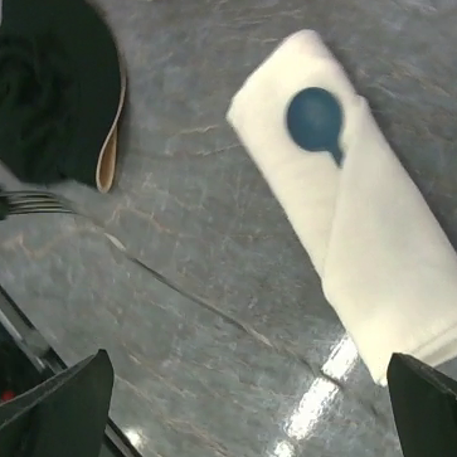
- What's the overall length of the cloth located at [402, 292]?
- roughly 25 cm
- How wide is the cloth located at [402, 292], for grasping purposes?
- roughly 8 cm
- Would the blue spoon go between two walls 6 cm apart? Answer yes or no.
- yes
- depth of the blue spoon
- roughly 35 cm
